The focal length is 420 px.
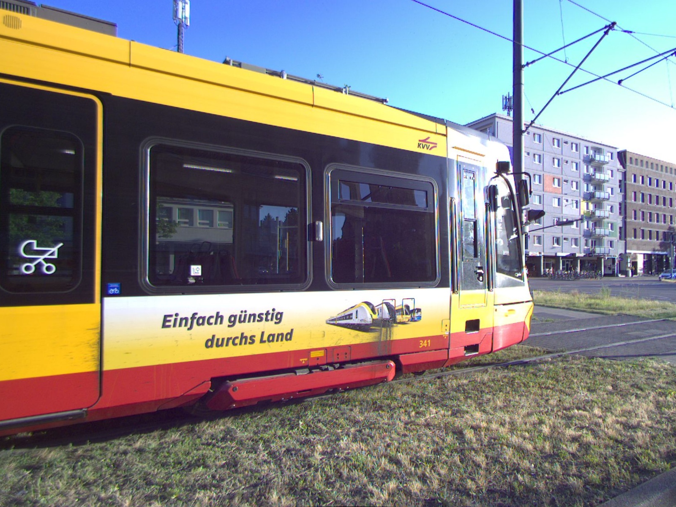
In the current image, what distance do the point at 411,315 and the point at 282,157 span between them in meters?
2.22

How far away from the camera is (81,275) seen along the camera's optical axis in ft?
10.7

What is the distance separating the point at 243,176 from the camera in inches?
237

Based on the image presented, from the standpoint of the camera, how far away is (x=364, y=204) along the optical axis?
4649mm

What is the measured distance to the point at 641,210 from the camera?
72.1 meters

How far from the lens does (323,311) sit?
421 centimetres

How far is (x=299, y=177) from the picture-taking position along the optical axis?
13.6 feet

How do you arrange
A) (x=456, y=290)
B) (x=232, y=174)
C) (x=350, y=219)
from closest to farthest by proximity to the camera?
(x=456, y=290) < (x=232, y=174) < (x=350, y=219)

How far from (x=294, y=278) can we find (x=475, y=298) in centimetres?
263

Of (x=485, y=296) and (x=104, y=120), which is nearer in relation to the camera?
(x=104, y=120)

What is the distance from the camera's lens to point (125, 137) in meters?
3.41

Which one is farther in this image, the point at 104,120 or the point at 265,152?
the point at 265,152

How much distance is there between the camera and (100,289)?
3.28 metres

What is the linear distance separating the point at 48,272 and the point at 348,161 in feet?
8.98

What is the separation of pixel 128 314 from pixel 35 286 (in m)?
0.65

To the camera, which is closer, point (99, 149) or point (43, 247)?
point (43, 247)

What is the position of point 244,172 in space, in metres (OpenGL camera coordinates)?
(-1.31, 1.10, -5.94)

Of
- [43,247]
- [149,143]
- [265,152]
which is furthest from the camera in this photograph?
[265,152]

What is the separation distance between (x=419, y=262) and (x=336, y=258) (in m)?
1.01

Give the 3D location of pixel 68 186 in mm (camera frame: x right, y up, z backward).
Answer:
(-2020, 482, -3203)

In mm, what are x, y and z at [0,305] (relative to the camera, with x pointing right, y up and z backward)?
(-2359, -351, -2999)

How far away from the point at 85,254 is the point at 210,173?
2782 mm

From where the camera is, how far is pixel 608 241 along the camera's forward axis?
6791 cm
